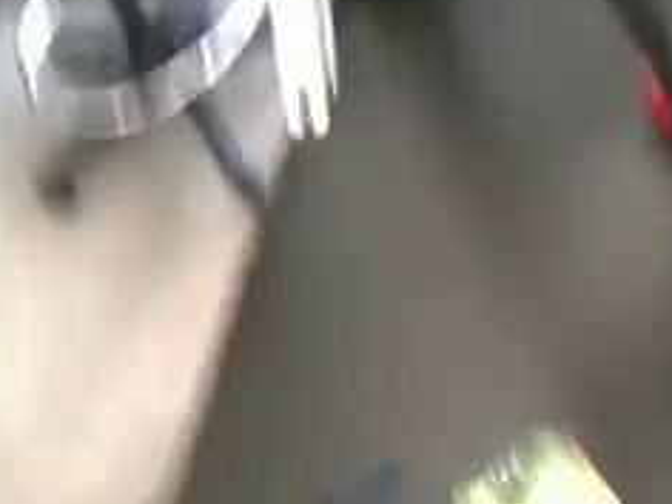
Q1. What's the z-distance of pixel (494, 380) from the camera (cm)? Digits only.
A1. 31.2

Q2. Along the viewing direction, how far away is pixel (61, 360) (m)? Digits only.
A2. 1.566

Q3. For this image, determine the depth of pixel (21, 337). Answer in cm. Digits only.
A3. 163.4

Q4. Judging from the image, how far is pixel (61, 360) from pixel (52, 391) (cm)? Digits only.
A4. 5.6

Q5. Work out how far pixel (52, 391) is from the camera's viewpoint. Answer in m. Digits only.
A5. 1.534

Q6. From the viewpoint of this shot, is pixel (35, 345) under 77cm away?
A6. no

